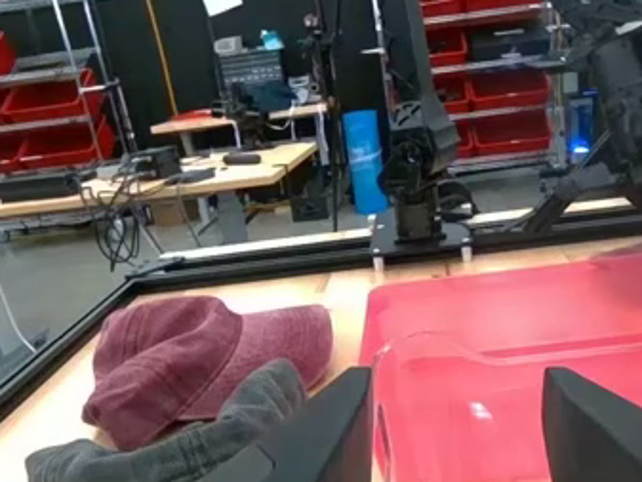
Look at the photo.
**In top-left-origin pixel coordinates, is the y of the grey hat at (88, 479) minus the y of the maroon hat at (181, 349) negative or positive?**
Positive.

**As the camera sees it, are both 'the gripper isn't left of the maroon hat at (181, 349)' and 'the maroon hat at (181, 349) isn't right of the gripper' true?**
Yes.

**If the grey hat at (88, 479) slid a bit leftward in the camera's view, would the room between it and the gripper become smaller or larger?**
Larger.

